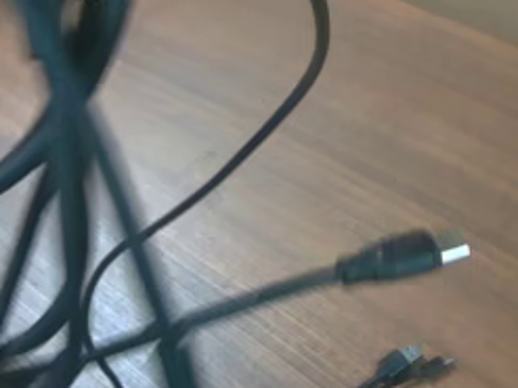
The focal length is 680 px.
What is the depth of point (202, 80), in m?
0.667
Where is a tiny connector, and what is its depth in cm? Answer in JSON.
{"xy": [405, 254], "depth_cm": 52.3}
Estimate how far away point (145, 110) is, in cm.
64.0
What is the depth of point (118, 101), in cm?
65.1
